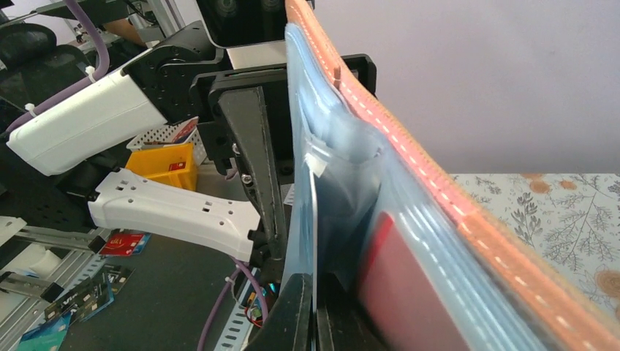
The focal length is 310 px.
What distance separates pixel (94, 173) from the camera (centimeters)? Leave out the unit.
36.9
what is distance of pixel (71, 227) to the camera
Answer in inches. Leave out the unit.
14.5
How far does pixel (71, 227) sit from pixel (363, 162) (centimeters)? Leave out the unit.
42.2
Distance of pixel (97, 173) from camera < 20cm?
No
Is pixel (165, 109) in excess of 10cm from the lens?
Yes
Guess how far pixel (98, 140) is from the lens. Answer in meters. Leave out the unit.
0.298
